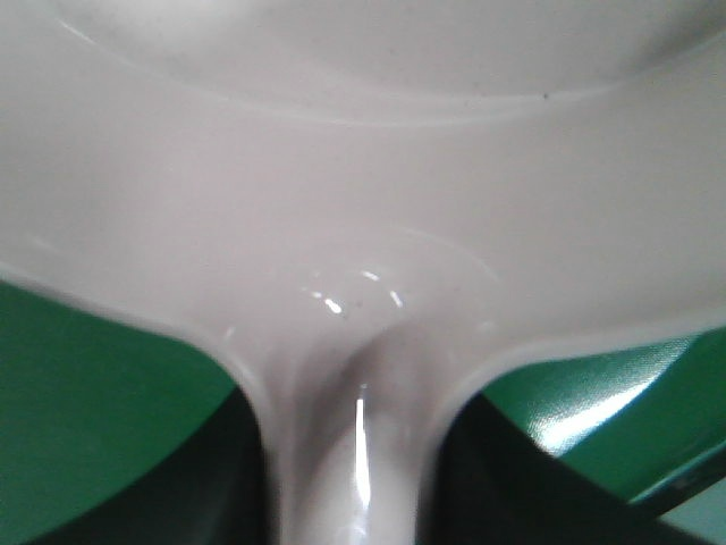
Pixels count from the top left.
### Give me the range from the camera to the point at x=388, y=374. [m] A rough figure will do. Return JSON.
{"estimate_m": 0.10}

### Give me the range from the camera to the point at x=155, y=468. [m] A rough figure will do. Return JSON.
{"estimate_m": 0.08}

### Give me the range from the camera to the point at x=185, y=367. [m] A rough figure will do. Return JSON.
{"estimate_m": 0.20}

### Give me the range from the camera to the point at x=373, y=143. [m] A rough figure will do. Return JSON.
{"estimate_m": 0.12}

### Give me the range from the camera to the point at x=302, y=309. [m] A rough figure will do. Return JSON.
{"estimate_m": 0.12}

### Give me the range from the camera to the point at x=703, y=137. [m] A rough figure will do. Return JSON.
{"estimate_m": 0.12}

